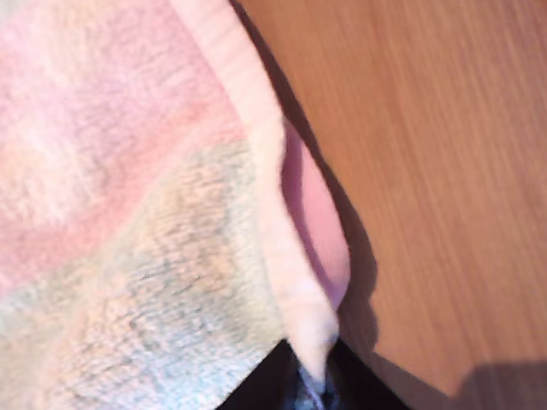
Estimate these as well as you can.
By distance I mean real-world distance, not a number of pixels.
Checking: how far is the point at x=263, y=128 from the point at x=345, y=126?
Answer: 2.3 cm
What's the depth of the point at x=224, y=191 in this frame?
Answer: 15.1 cm
How far into the scene is the point at x=1, y=363, counting from the camera?
Answer: 15.4 cm
Let me know the depth of the point at x=65, y=174.
Answer: 16.2 cm
Let me know the depth of the point at x=391, y=154.
Answer: 14.6 cm
how far apart the point at x=1, y=363 and the point at x=391, y=154
Answer: 12.2 cm
how far is it the point at x=65, y=174 to the point at x=224, y=191
Answer: 4.7 cm
